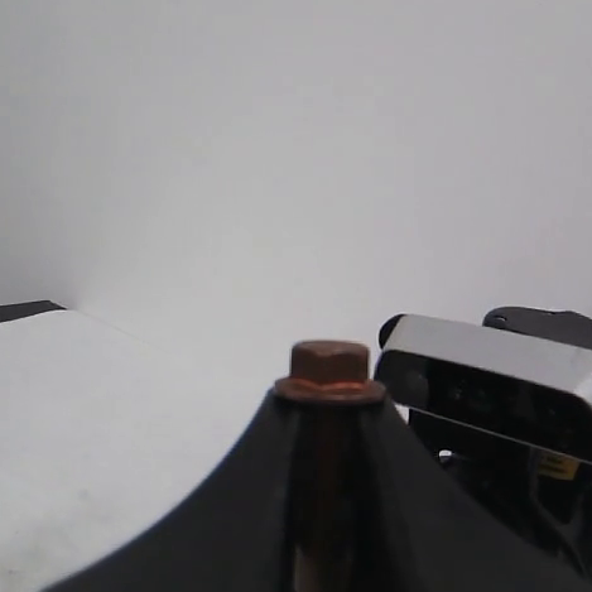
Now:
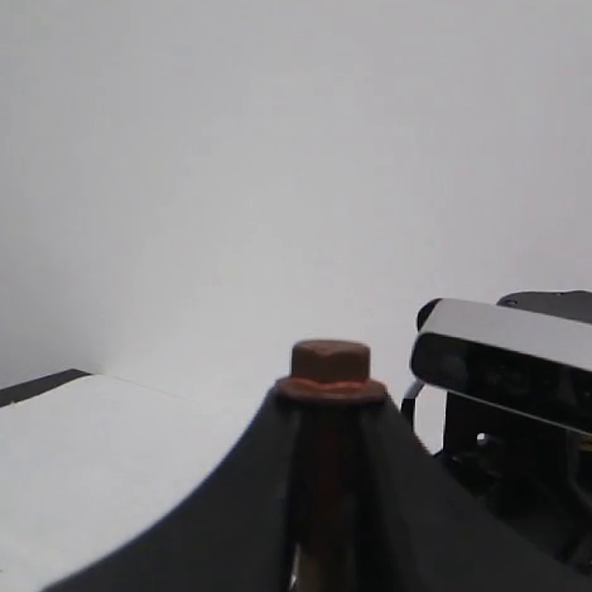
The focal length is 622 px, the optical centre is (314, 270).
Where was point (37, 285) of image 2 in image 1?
[23, 211]
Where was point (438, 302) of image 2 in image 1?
moved
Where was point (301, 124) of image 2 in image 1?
[320, 93]
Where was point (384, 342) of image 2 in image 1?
[365, 325]
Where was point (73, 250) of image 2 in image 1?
[67, 181]
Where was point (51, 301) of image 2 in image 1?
[35, 229]
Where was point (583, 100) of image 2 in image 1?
out of view
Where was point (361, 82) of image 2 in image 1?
[388, 61]
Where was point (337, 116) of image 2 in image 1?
[358, 91]
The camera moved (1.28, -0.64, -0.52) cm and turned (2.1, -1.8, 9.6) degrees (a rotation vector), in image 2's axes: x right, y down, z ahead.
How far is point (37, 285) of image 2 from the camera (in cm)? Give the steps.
In image 1: (23, 211)
Lens distortion: small
Corrected for the turn = (23, 211) rotated by (-2.1, 1.8, -9.6) degrees = (43, 281)
Disparity in x = 43 - 37 = 6 px, too small to triangulate
Depth ≈ 88.9 cm
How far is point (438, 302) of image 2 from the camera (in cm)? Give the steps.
In image 1: it moved, so can't triangulate
Depth ≈ 20.3 cm
